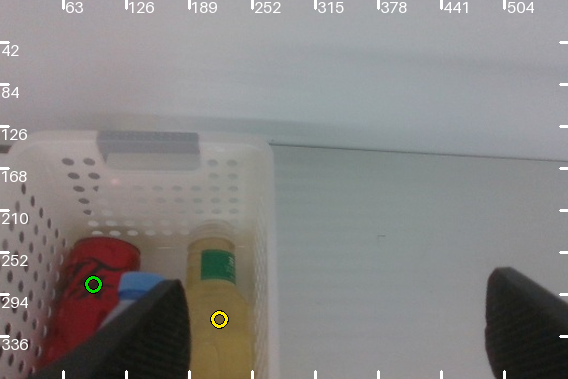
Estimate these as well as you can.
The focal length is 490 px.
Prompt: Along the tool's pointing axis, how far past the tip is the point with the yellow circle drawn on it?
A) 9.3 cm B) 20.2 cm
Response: B

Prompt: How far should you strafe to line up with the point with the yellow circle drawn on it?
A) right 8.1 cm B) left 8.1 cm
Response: B

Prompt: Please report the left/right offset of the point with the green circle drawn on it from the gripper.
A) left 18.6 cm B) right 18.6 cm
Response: A

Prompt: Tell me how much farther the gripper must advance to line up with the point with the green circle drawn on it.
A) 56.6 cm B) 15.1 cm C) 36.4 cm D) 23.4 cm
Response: D

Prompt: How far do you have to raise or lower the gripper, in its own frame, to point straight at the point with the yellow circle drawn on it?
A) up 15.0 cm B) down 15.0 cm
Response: B

